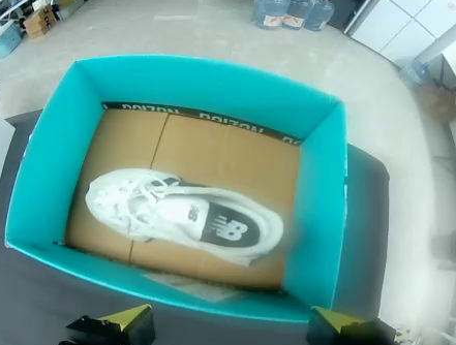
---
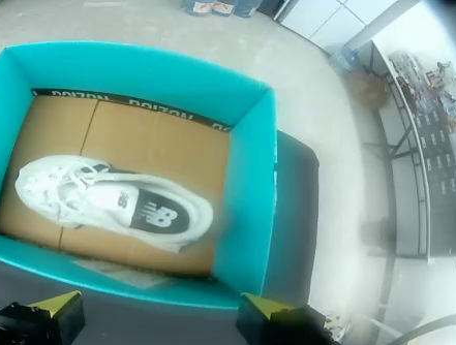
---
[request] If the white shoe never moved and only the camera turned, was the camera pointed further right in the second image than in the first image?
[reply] yes
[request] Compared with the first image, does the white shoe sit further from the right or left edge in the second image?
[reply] right
